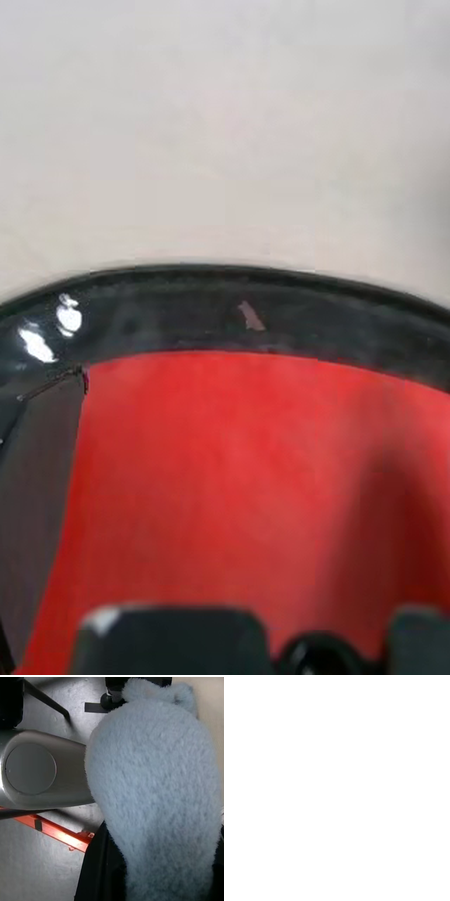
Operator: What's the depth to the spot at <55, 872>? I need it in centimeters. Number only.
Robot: 102.2
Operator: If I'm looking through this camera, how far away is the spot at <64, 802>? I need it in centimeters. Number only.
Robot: 30.1
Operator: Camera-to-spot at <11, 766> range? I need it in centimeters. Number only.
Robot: 23.4
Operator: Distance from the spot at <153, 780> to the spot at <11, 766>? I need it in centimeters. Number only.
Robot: 20.8
